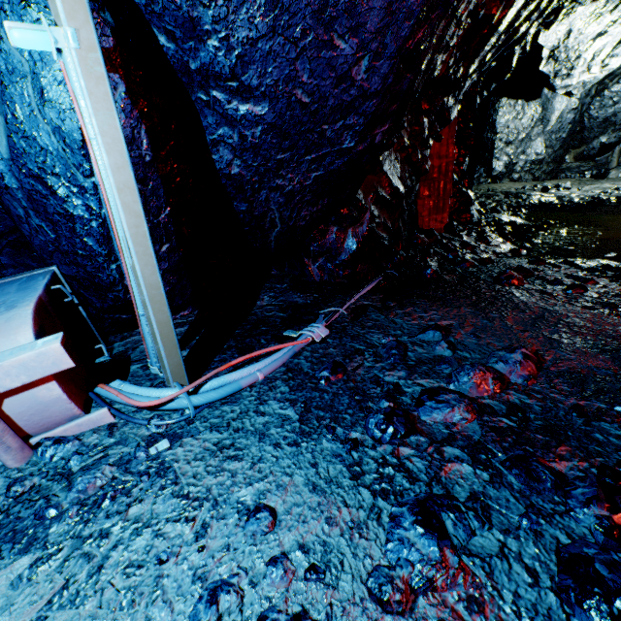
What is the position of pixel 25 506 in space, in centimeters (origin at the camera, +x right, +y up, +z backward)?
(-137, -95, -150)

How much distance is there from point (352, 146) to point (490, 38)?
2.26 meters

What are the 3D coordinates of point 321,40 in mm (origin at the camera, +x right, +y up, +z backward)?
(64, 1541, -1771)

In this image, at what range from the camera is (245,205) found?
112 inches

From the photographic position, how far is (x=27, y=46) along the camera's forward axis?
1.28 metres

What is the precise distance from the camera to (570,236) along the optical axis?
226 inches

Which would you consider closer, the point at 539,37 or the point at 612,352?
the point at 612,352

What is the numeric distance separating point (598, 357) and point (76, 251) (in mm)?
3833

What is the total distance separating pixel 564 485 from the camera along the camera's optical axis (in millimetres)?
1342

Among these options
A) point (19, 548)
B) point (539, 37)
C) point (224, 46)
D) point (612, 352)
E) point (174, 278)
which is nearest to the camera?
point (19, 548)

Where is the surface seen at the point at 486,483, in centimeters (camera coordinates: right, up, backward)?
(79, -78, -139)

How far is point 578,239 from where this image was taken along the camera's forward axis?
18.0 ft

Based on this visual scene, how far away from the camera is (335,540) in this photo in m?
1.23

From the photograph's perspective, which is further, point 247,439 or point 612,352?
point 612,352

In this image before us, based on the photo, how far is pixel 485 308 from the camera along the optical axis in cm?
302

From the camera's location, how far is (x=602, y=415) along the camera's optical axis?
169cm

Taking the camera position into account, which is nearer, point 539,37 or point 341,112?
point 341,112

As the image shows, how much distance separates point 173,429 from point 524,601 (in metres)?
1.77

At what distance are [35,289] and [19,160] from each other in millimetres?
813

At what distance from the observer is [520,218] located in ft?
23.6

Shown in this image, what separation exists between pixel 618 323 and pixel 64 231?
4.34m

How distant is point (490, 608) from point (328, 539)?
1.85 feet

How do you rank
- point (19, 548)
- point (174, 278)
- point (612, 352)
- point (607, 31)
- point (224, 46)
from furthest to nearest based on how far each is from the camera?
point (607, 31)
point (174, 278)
point (612, 352)
point (224, 46)
point (19, 548)
